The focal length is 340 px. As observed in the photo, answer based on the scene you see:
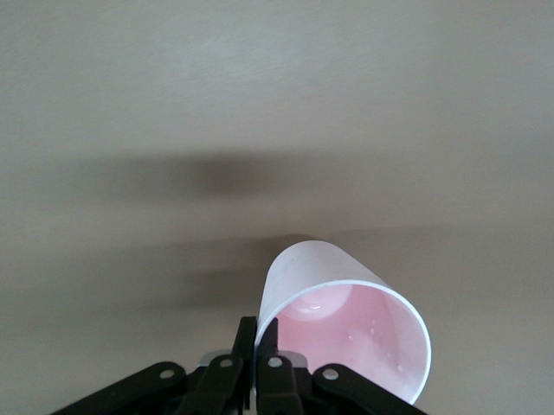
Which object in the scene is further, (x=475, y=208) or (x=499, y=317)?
(x=499, y=317)

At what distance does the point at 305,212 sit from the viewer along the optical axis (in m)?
0.225

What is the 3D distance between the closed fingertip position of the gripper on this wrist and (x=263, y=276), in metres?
0.072

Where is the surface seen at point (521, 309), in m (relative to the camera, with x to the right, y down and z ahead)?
(0.195, 0.079, 0.269)

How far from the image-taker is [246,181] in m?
0.215

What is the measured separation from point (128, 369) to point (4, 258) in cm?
11.1

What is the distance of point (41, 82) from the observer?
18.6 centimetres

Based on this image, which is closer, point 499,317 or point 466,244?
point 466,244

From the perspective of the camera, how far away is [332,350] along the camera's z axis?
0.181m

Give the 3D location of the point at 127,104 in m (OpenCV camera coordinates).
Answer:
(-0.089, -0.063, 0.195)

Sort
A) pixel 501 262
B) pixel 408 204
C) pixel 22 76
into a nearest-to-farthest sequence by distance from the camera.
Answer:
pixel 22 76
pixel 408 204
pixel 501 262

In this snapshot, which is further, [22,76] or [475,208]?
[475,208]

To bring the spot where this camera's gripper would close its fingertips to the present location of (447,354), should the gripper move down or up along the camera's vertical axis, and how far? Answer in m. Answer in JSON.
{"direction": "down", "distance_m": 0.055}

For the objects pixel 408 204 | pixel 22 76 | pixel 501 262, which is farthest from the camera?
pixel 501 262

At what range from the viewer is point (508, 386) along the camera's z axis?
28.9 cm

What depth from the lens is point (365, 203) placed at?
0.751ft

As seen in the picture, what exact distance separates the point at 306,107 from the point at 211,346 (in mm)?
180

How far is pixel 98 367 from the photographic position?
238 millimetres

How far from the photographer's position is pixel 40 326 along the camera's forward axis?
0.225 m

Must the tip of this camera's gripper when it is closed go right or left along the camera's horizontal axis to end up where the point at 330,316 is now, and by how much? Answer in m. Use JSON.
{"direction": "right", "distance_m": 0.041}

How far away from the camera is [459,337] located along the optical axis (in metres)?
0.269

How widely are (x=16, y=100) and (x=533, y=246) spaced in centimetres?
36.0

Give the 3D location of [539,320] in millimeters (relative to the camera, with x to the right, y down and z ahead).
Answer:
(214, 90, 274)

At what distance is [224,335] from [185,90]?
169 mm

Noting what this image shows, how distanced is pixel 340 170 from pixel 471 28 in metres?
0.118

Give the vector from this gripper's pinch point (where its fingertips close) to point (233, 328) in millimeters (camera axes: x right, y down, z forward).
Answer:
(-23, 22, 78)

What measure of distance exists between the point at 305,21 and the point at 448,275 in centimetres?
20.4
